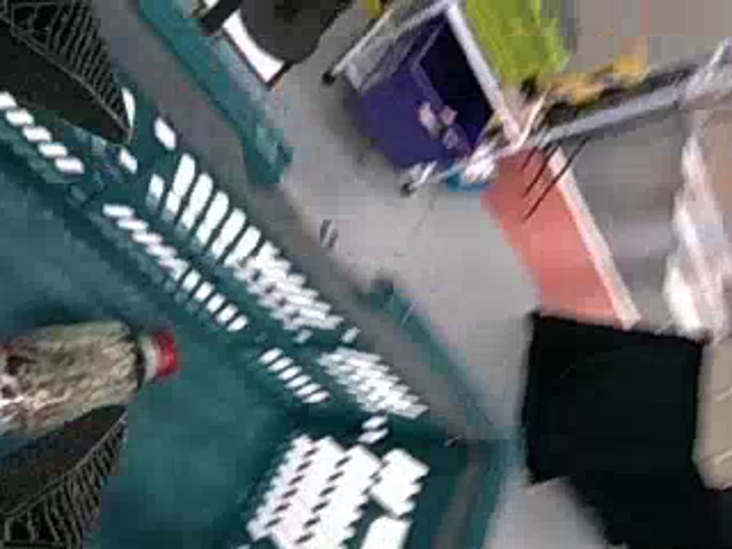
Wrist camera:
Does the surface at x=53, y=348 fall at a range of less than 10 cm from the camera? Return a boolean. false
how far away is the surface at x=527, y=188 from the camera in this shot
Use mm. Its depth is about 2762 mm.
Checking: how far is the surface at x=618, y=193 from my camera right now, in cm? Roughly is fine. 296 cm.
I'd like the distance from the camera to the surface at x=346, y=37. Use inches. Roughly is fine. It's roughly 79 in from the lens.
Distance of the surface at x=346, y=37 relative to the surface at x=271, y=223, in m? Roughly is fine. They're about 1.98 m apart.
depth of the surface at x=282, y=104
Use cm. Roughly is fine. It's about 174 cm away.
